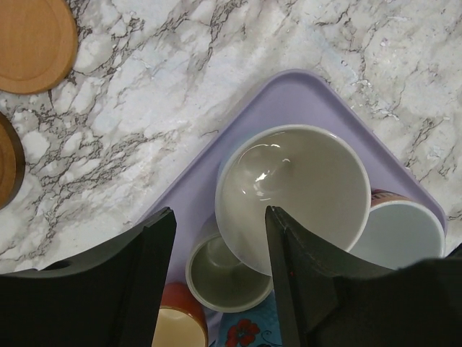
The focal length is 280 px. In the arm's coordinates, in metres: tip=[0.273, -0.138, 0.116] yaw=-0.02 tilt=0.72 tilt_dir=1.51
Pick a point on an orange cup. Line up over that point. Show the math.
Orange cup: pixel (177, 325)
Going straight down, the gripper lands at: (220, 181)
Offset right in the picture: about -0.033 m
Offset up in the picture: about -0.102 m
Picture right, in the arm's axes = (cos(yaw), sin(yaw)) = (cos(-0.02), sin(-0.02)) = (1.000, -0.020)
Picture up, in the arm's axes = (-sin(yaw), cos(yaw)) = (0.020, 1.000)
Move = offset right * picture right + offset up * picture up = -0.033 * (1.000, -0.020) + (-0.102) * (0.020, 1.000) = (-0.035, -0.101) m
New position = tip + move = (0.273, -0.138) + (-0.035, -0.101) = (0.238, -0.239) m
Length of the move = sqrt((-0.035)^2 + (-0.101)^2) = 0.107 m
Lined up already (within 0.02 m)? 0.107 >= 0.02, so no
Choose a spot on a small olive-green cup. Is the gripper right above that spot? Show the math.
Small olive-green cup: pixel (227, 278)
Going straight down, the gripper lands at: (220, 181)
Offset right in the picture: about 0.006 m
Offset up in the picture: about -0.084 m
Picture right, in the arm's axes = (cos(yaw), sin(yaw)) = (cos(-0.02), sin(-0.02)) = (1.000, -0.020)
Picture up, in the arm's axes = (-sin(yaw), cos(yaw)) = (0.020, 1.000)
Move = offset right * picture right + offset up * picture up = 0.006 * (1.000, -0.020) + (-0.084) * (0.020, 1.000) = (0.004, -0.084) m
New position = tip + move = (0.273, -0.138) + (0.004, -0.084) = (0.277, -0.222) m
Length of the move = sqrt(0.004^2 + (-0.084)^2) = 0.084 m
Lined up (within 0.02 m)? 0.084 >= 0.02, so no
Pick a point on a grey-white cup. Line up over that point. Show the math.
Grey-white cup: pixel (296, 191)
Going straight down, the gripper lands at: (220, 181)
Offset right in the picture: about 0.058 m
Offset up in the picture: about -0.003 m
Picture right, in the arm's axes = (cos(yaw), sin(yaw)) = (cos(-0.02), sin(-0.02)) = (1.000, -0.020)
Picture up, in the arm's axes = (-sin(yaw), cos(yaw)) = (0.020, 1.000)
Move = offset right * picture right + offset up * picture up = 0.058 * (1.000, -0.020) + (-0.003) * (0.020, 1.000) = (0.058, -0.004) m
New position = tip + move = (0.273, -0.138) + (0.058, -0.004) = (0.331, -0.142) m
Length of the move = sqrt(0.058^2 + (-0.004)^2) = 0.058 m
Lined up already (within 0.02 m)? 0.058 >= 0.02, so no
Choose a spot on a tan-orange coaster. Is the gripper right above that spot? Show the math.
Tan-orange coaster: pixel (32, 43)
Going straight down, the gripper lands at: (220, 181)
Offset right in the picture: about -0.144 m
Offset up in the picture: about 0.110 m
Picture right, in the arm's axes = (cos(yaw), sin(yaw)) = (cos(-0.02), sin(-0.02)) = (1.000, -0.020)
Picture up, in the arm's axes = (-sin(yaw), cos(yaw)) = (0.020, 1.000)
Move = offset right * picture right + offset up * picture up = -0.144 * (1.000, -0.020) + 0.110 * (0.020, 1.000) = (-0.142, 0.113) m
New position = tip + move = (0.273, -0.138) + (-0.142, 0.113) = (0.131, -0.025) m
Length of the move = sqrt((-0.142)^2 + 0.113^2) = 0.181 m
Lined up (within 0.02 m)? 0.181 >= 0.02, so no
